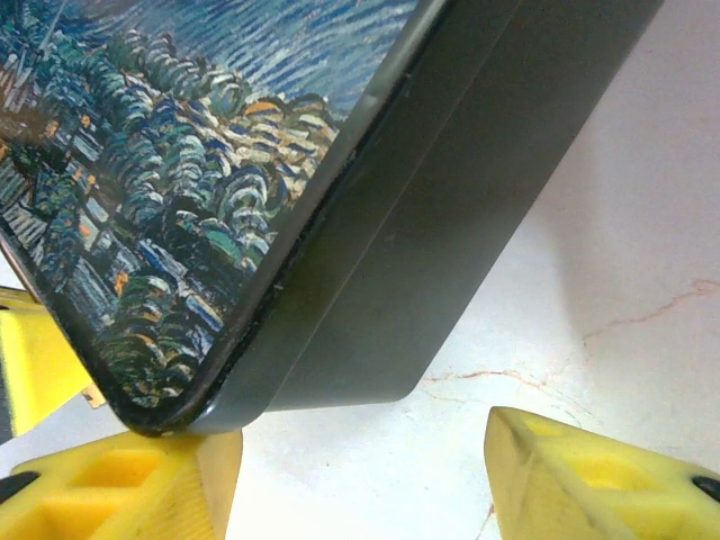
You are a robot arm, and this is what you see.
Q1. Which one is closer up, the spot at pixel (176, 520) or the spot at pixel (496, 318)?
A1. The spot at pixel (176, 520).

Q2. What's the distance from my viewpoint to the spot at pixel (451, 503)?
A2. Approximately 12.0 cm.

Q3. Depth to the spot at pixel (677, 266), please.
A3. Approximately 10.8 cm.

Q4. Give the 3D distance separating the spot at pixel (467, 375) and the spot at pixel (176, 520).
A4. Approximately 8.5 cm.

Q5. Now find how far the spot at pixel (55, 47) is from the spot at pixel (466, 368).
A5. Approximately 13.2 cm.

Q6. What depth does the camera see the spot at pixel (466, 368) at?
A6. Approximately 12.7 cm.

Q7. From this vantage point, how far off is the spot at pixel (55, 47)?
A7. Approximately 10.2 cm.

